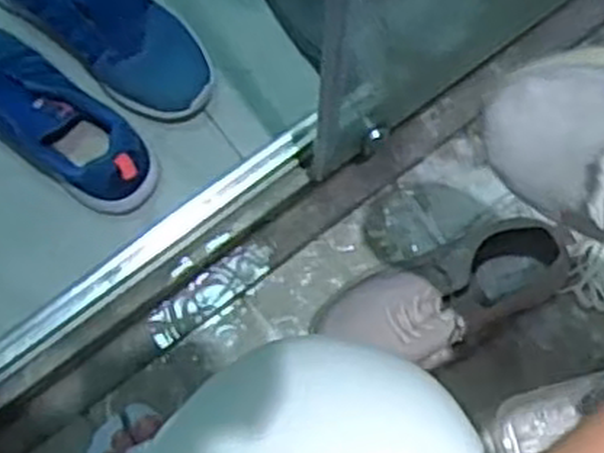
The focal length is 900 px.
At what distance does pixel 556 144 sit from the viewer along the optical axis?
439mm

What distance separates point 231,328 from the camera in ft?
2.85

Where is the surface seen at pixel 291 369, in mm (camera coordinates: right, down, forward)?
(-4, 57, 355)

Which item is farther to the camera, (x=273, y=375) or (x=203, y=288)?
(x=203, y=288)

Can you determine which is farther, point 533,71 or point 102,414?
point 102,414

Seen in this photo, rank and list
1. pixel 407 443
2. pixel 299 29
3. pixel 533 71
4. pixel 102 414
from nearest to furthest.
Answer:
pixel 407 443 < pixel 533 71 < pixel 102 414 < pixel 299 29

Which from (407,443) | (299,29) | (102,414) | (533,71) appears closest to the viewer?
(407,443)

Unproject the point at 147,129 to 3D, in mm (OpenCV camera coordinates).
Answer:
(-150, -94, 877)

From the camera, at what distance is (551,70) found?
457 mm

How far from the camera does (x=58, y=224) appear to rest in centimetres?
90.4

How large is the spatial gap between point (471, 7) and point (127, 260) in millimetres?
433

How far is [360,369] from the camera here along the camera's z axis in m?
0.36

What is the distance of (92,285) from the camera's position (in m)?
0.81

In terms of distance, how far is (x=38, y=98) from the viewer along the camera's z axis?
2.666 ft

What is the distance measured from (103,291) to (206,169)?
0.532 feet

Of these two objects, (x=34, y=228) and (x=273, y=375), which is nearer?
(x=273, y=375)

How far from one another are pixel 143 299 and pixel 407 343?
9.99 inches

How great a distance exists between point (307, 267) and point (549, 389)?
0.847 feet

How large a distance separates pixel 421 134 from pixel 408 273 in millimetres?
183

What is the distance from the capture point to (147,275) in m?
0.85

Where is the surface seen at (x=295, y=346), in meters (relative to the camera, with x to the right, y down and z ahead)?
(-0.003, 0.050, 0.371)

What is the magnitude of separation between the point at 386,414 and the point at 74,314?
52.5 centimetres

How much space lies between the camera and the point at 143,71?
0.87 meters
